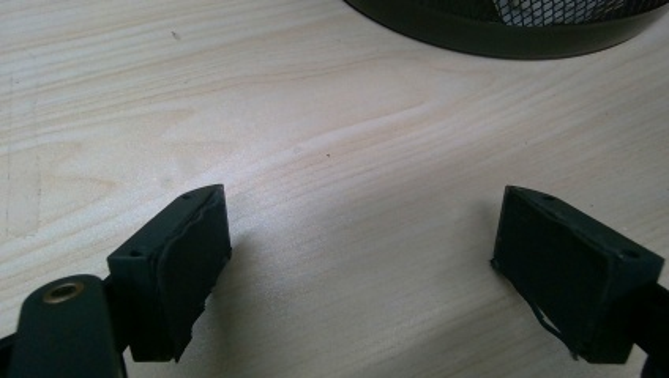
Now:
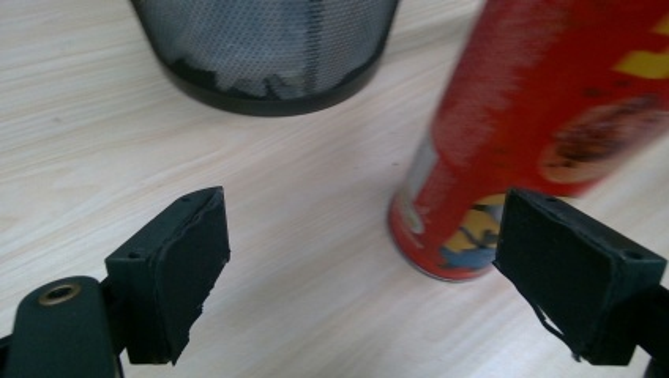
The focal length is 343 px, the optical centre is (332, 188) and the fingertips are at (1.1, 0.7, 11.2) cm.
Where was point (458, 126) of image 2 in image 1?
out of view
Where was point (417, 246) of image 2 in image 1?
out of view
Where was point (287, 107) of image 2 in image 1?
[525, 43]
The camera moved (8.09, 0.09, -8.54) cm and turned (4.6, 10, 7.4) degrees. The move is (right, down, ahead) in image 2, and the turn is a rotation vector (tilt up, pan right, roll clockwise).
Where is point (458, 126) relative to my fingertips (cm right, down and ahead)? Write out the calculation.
In image 1: out of view, so can't triangulate
Estimated depth ~ 12.8 cm
Right of the camera = (x - centre x) * depth / focal length = (458 - 332) * 12.8 / 343 = 4.7 cm
Down from the camera = (y - centre y) * depth / focal length = (126 - 188) * 12.8 / 343 = -2.3 cm
From the fingertips = (right, down, depth) - fingertips = (4.7, -2.3, 12.8) - (1.1, 0.7, 11.2) = (3.6, -3.0, 1.6) cm
Is that point where the fingertips would close? no
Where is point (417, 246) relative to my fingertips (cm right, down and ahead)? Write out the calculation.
In image 1: out of view, so can't triangulate
Estimated depth ~ 17.9 cm
Right of the camera = (x - centre x) * depth / focal length = (417 - 332) * 17.9 / 343 = 4.4 cm
Down from the camera = (y - centre y) * depth / focal length = (246 - 188) * 17.9 / 343 = 3.0 cm
From the fingertips = (right, down, depth) - fingertips = (4.4, 3.0, 17.9) - (1.1, 0.7, 11.2) = (3.3, 2.3, 6.7) cm
Is that point where the fingertips would close? no
